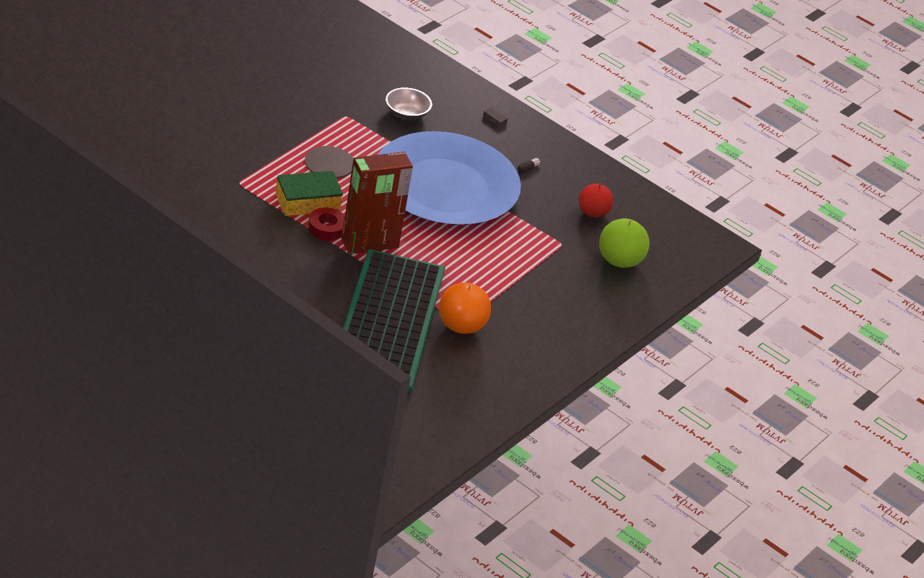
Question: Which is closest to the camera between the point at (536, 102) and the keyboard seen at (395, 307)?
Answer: The keyboard seen at (395, 307)

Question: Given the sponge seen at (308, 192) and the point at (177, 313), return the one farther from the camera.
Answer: The sponge seen at (308, 192)

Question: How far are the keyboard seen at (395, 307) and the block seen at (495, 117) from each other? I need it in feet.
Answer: 1.9 feet

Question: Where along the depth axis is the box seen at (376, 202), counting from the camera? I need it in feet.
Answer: 10.9 feet

